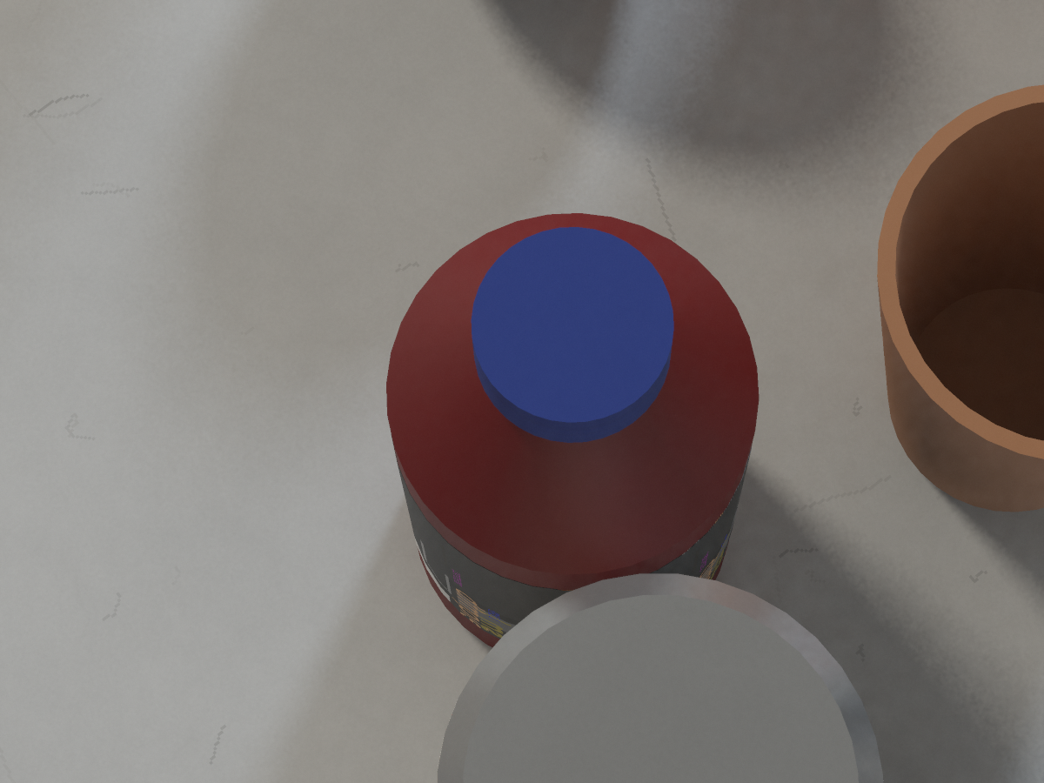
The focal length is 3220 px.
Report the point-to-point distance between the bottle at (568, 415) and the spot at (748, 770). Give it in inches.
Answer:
Approx. 2.3 inches
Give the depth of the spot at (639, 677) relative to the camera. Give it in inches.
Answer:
Approx. 18.7 inches
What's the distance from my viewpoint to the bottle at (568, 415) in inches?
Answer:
Approx. 18.6 inches
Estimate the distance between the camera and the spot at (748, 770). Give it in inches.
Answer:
Approx. 18.5 inches
